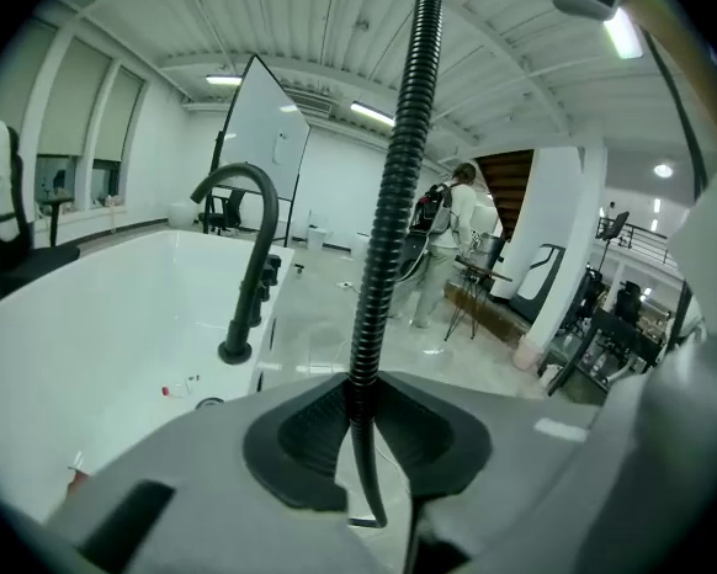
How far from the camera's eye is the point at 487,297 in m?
2.493

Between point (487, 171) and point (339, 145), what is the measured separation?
125.32 inches

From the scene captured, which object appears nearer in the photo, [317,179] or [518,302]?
[518,302]

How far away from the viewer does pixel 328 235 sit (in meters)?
4.194

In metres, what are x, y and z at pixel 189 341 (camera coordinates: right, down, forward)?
(-0.812, 0.267, 0.695)

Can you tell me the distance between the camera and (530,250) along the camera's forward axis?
2.107m

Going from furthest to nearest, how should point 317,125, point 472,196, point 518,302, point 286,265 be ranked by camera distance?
point 317,125
point 518,302
point 472,196
point 286,265

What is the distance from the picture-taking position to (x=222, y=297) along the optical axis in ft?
2.811

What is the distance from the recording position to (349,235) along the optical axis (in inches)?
169.41

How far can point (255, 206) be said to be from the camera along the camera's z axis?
11.444 feet

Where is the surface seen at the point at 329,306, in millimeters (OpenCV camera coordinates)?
(-280, 186, 1784)

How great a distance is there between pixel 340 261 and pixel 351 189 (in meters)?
1.803

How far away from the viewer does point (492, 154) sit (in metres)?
2.552

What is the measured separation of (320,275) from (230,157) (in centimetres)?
175.5

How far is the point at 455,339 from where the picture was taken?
70.34 inches

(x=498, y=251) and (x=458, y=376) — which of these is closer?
(x=458, y=376)

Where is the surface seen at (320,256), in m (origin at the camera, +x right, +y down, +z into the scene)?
(-0.691, -0.557, 3.360)

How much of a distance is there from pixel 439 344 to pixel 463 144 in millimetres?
3523

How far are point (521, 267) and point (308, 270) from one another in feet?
10.227

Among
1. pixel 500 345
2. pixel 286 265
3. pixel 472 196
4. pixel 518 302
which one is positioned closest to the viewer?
pixel 286 265

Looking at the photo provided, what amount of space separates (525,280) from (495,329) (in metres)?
0.939

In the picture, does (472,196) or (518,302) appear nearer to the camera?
(472,196)

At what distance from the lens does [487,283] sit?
3158mm
